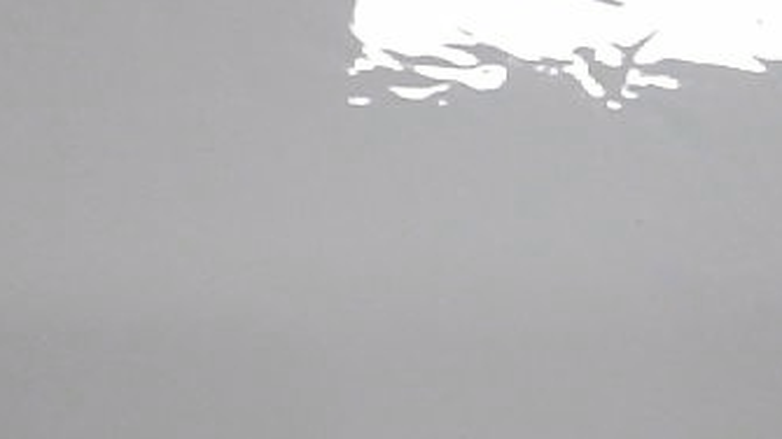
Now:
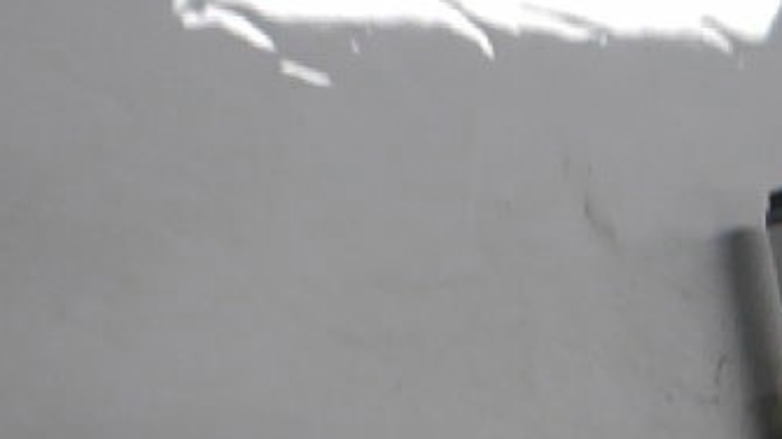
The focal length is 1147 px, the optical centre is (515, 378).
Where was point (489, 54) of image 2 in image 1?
out of view
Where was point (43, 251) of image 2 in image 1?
out of view
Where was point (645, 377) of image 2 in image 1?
out of view
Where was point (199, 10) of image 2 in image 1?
out of view
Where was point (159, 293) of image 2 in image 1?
out of view
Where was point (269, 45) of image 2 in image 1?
out of view
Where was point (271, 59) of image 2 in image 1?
out of view
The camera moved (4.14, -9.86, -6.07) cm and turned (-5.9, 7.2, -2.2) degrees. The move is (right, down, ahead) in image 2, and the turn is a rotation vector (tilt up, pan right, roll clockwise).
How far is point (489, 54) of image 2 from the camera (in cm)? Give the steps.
Match in image 1: out of view, so can't triangulate
Estimated depth ~ 27.4 cm
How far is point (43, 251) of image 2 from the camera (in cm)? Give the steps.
Match in image 1: out of view, so can't triangulate
Estimated depth ~ 24.0 cm
